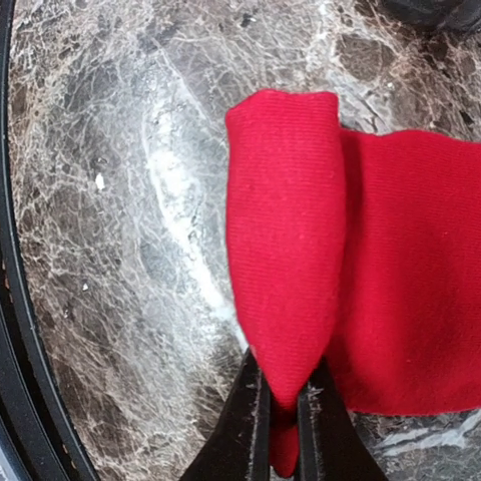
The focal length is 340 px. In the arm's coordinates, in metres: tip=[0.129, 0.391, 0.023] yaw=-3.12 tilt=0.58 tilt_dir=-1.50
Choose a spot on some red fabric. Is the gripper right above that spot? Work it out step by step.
Red fabric: at (431, 261)
Spot straight below the gripper: (285, 346)
Error right in the picture: about 0.038 m
Error up in the picture: about 0.025 m
Picture right, in the arm's axes = (cos(yaw), sin(yaw)) = (cos(-3.12), sin(-3.12)) = (-1.000, -0.022)
Picture up, in the arm's axes = (-sin(yaw), cos(yaw)) = (0.022, -1.000)
Move = error right * picture right + error up * picture up = 0.038 * (-1.000, -0.022) + 0.025 * (0.022, -1.000) = (-0.037, -0.026) m
Target = tip + move = (0.129, 0.391) + (-0.037, -0.026) = (0.092, 0.365) m
Distance to move = sqrt((-0.037)^2 + (-0.026)^2) = 0.045 m
Lined up (within 0.02 m)? 0.045 >= 0.02, so no
